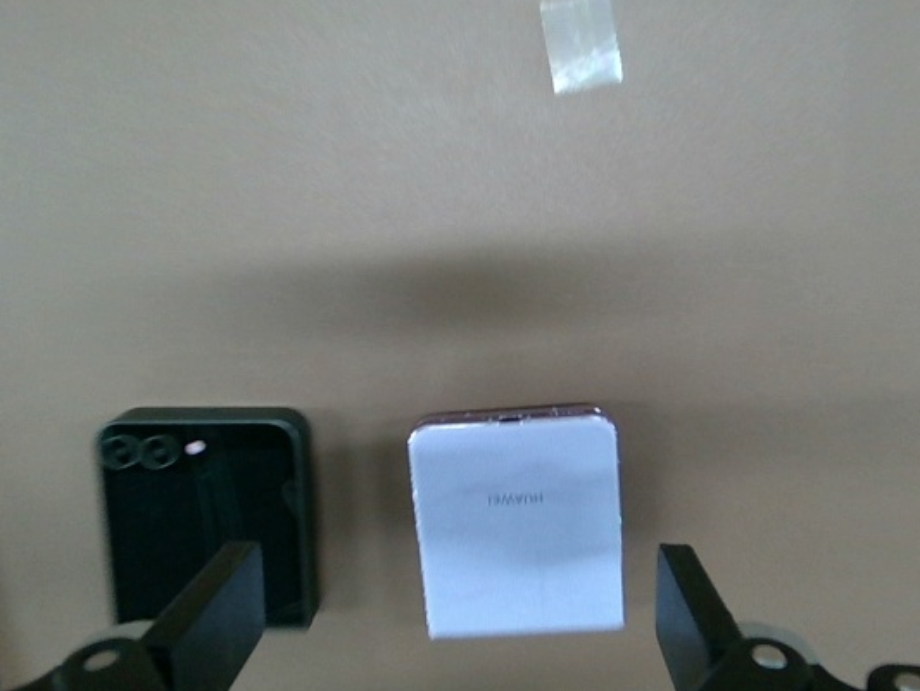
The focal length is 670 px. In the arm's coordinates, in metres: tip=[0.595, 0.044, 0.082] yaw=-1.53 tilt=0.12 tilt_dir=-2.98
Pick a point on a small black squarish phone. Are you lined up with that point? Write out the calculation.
Small black squarish phone: at (207, 510)
Spot straight below the gripper: (469, 448)
Offset right in the image ≈ -0.096 m
Offset up in the image ≈ -0.025 m
Image right, in the arm's axes = (cos(yaw), sin(yaw)) = (cos(-1.53), sin(-1.53)) = (0.041, -0.999)
Image up, in the arm's axes = (-sin(yaw), cos(yaw)) = (0.999, 0.041)
Move = offset right × image right + offset up × image up = -0.096 × (0.041, -0.999) + (-0.025) × (0.999, 0.041) = (-0.029, 0.095) m
Target = tip + move = (0.595, 0.044) + (-0.029, 0.095) = (0.566, 0.139) m
Length of the move = √((-0.029)² + 0.095²) = 0.099 m
Lined up (within 0.02 m)? 0.099 ≥ 0.02, so no
